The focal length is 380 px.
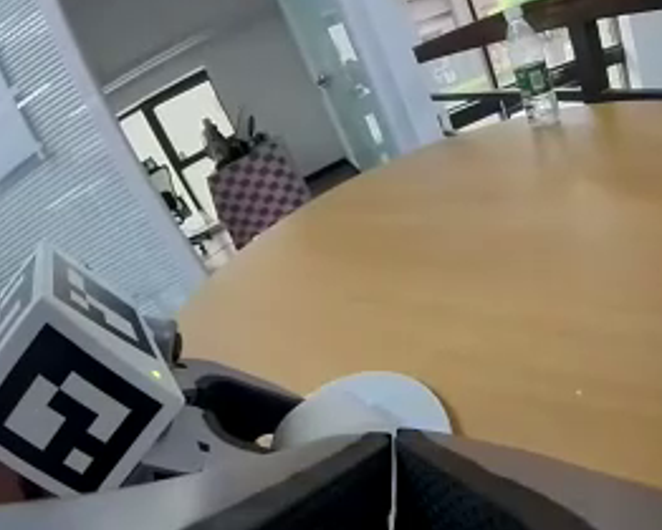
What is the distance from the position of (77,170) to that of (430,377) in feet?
4.74

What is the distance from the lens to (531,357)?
0.787 feet

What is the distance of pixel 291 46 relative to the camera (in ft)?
12.00

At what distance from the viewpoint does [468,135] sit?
2.554 ft

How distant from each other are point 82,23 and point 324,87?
9.769 feet

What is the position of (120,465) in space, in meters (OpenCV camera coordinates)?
(-0.083, 0.077, 0.134)

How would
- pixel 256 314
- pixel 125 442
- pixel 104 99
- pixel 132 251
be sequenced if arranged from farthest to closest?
pixel 132 251, pixel 104 99, pixel 256 314, pixel 125 442

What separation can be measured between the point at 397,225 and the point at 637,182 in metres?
0.32

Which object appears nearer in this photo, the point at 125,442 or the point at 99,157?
the point at 125,442

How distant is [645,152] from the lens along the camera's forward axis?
0.37 meters

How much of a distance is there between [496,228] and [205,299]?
487mm

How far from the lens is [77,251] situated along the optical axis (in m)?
1.35

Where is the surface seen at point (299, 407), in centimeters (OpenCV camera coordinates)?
(-2.2, 9.4, 24.9)

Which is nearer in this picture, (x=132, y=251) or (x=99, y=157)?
(x=99, y=157)

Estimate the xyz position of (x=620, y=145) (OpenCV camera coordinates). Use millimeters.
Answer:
(398, -167, 420)

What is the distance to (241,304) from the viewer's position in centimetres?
56.2

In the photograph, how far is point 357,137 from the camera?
1.90m

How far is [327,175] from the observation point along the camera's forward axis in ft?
13.68

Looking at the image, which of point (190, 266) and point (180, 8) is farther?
point (180, 8)

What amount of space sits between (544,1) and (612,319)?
2.515ft

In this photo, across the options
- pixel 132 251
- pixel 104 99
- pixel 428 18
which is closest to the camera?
pixel 104 99

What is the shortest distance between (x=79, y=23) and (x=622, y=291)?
4.60m

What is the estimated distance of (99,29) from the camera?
124.68 inches
